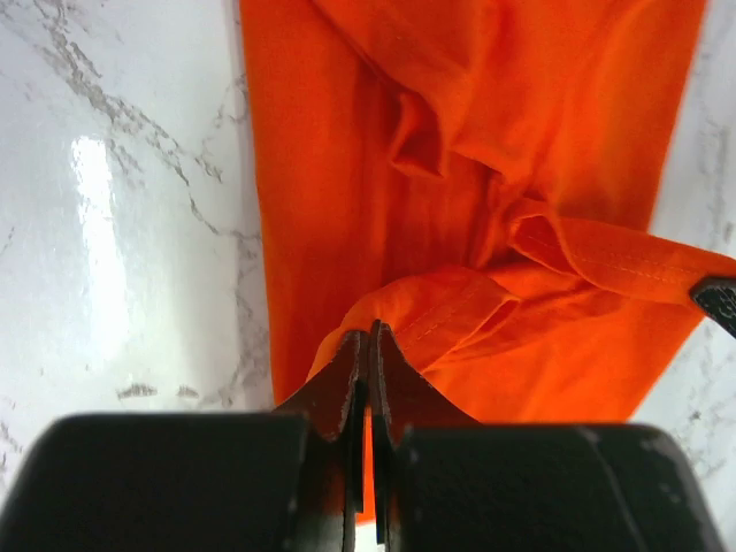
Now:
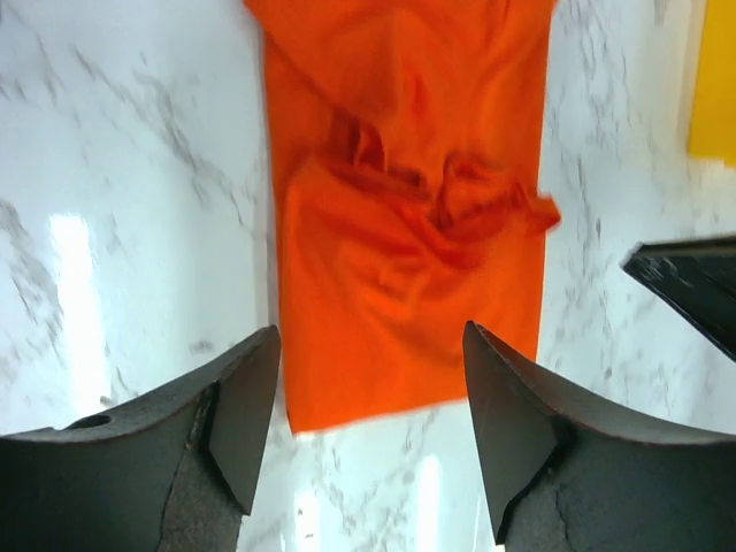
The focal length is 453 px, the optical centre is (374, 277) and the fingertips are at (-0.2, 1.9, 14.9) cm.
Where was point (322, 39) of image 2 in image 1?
out of view
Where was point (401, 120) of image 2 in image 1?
[475, 80]
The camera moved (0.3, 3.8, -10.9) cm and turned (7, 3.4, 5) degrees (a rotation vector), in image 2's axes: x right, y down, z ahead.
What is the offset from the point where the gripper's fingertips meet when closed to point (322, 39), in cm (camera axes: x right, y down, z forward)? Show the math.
Same point in image 1: out of view, so can't triangulate
Depth ~ 26.2 cm
Right of the camera = (x - centre x) * depth / focal length = (322 - 374) * 26.2 / 453 = -3.0 cm
Down from the camera = (y - centre y) * depth / focal length = (39 - 277) * 26.2 / 453 = -13.8 cm
Offset = (right, down, depth) - fingertips = (-3.0, -13.8, 26.2) - (-0.2, 1.9, 14.9) = (-2.8, -15.7, 11.3) cm
Would closing now pinch that exact spot? no
